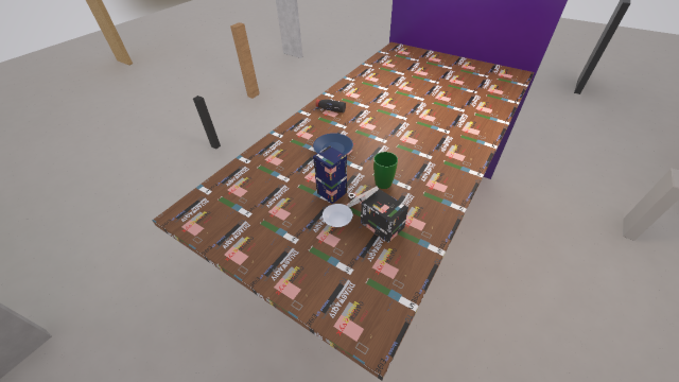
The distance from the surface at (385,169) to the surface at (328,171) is 18 cm.
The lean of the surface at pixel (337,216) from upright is 88 degrees.
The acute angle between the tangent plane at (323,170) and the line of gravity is 1 degree.
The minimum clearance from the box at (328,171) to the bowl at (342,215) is 2 cm.
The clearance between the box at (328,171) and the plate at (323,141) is 10 cm.
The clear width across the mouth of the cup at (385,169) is 7 cm.
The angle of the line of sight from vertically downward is 45 degrees.
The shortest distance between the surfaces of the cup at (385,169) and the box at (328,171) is 9 cm.
